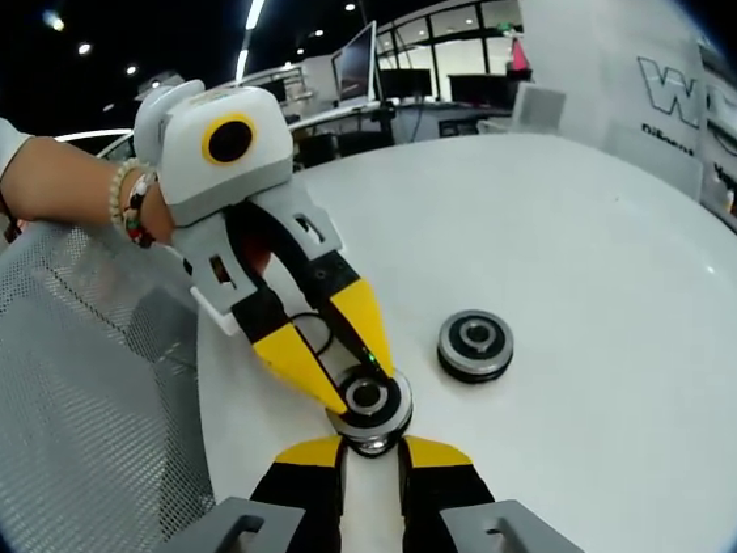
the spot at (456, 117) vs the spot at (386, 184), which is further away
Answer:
the spot at (456, 117)
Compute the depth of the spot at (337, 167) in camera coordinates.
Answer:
54.1 centimetres
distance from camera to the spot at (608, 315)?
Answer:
14.9 centimetres
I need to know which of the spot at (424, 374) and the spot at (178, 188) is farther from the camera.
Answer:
the spot at (424, 374)
